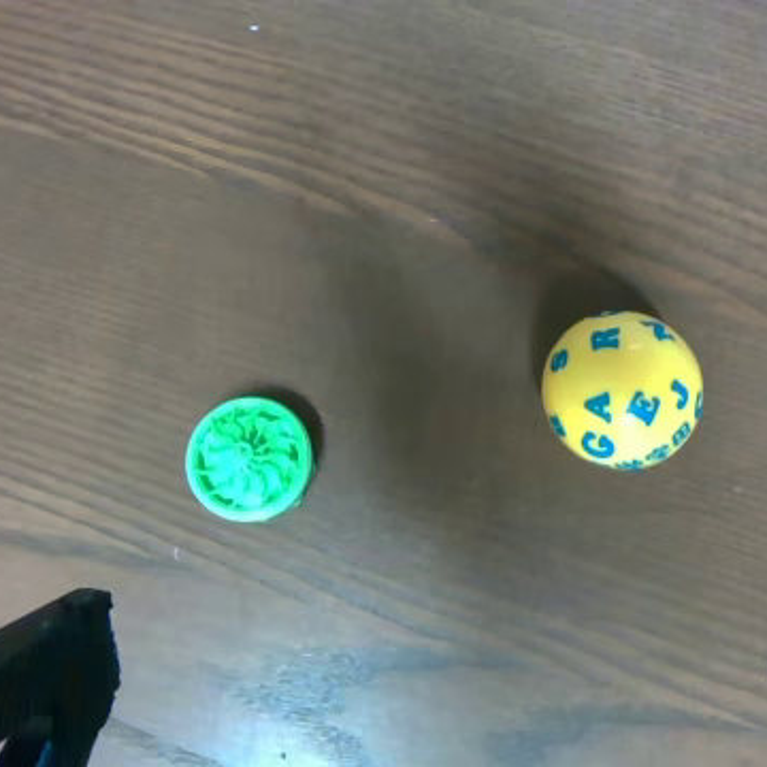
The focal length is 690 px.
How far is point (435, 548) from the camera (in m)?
0.304
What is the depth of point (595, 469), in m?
0.316
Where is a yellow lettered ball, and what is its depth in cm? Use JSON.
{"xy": [623, 390], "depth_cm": 26.1}
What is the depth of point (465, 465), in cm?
31.4
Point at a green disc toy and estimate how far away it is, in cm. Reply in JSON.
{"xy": [248, 457], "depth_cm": 28.6}
